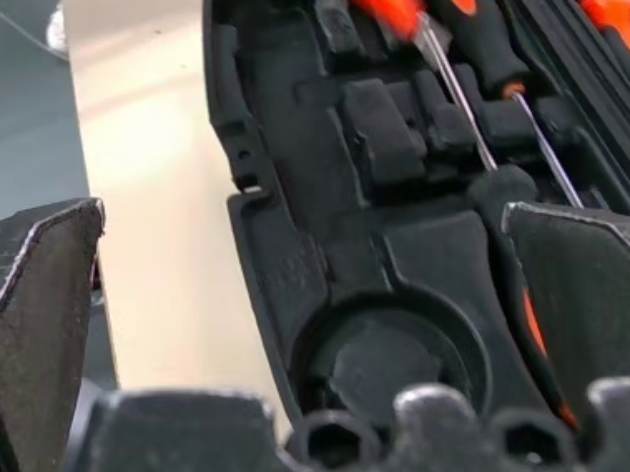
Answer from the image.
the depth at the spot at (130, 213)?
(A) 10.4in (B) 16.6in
A
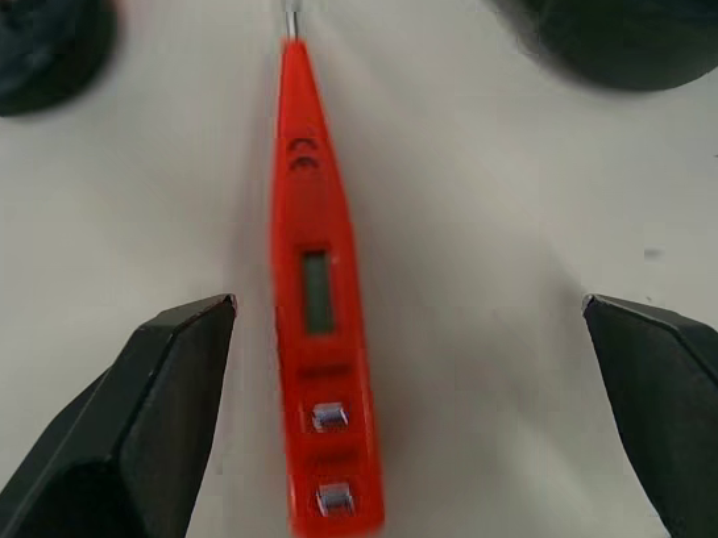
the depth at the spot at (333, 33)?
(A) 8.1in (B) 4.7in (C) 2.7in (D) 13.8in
B
